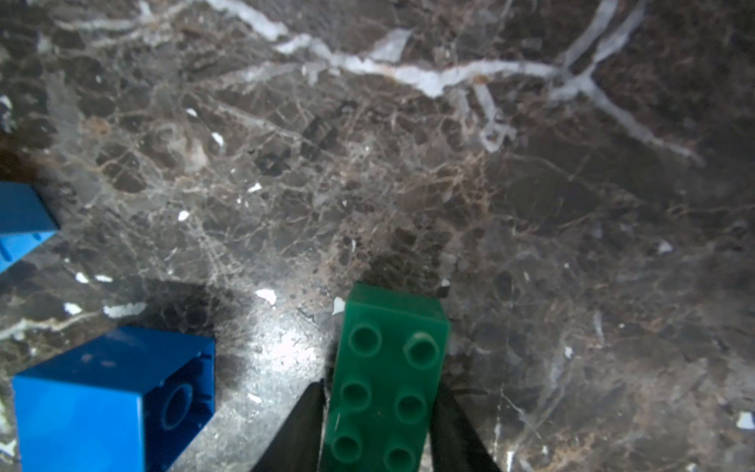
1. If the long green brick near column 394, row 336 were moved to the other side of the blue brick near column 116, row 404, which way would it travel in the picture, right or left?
Left
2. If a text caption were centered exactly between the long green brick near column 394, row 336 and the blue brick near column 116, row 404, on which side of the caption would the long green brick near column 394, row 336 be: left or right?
Right
